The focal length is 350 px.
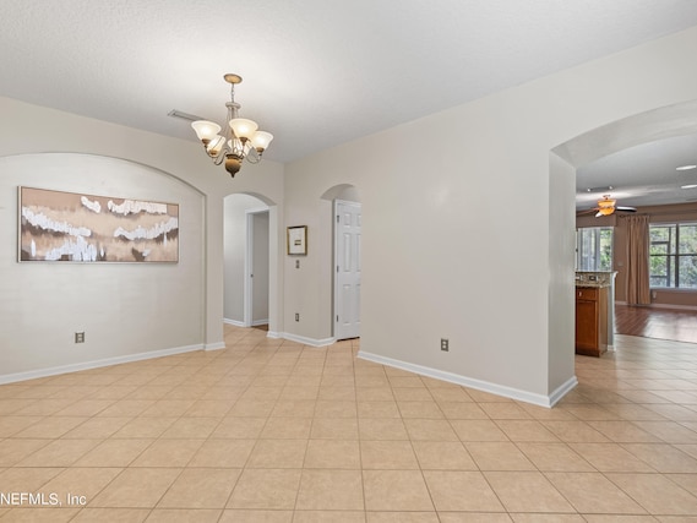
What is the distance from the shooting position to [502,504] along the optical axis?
1.77 meters

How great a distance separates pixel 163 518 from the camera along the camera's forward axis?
5.33 feet

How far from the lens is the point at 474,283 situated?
341 centimetres

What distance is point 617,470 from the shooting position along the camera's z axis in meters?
2.05

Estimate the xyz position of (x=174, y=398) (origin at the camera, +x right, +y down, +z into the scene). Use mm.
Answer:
(-1551, 1221, 3059)

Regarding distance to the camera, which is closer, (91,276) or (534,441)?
(534,441)

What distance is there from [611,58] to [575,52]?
0.96 feet

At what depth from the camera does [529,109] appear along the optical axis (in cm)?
307

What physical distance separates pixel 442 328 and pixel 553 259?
4.02 ft

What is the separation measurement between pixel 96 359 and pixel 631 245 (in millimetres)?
12332

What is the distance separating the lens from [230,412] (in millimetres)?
2794

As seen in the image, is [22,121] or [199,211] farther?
[199,211]

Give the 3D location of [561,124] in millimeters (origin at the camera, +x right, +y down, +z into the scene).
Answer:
(1754, -1131, 2892)

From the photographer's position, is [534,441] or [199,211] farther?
[199,211]

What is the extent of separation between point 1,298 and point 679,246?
13726 millimetres

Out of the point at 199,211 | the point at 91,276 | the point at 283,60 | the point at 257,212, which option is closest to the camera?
the point at 283,60

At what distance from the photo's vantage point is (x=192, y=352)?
184 inches

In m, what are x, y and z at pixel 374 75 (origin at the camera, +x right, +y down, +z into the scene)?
(0.21, -1.57, 2.92)

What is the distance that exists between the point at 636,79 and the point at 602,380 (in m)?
2.83

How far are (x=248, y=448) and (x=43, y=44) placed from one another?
3.22 m

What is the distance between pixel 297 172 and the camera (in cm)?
537

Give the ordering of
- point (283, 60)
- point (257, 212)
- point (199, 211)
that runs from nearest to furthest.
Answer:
point (283, 60), point (199, 211), point (257, 212)

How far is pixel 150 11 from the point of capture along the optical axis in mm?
2153
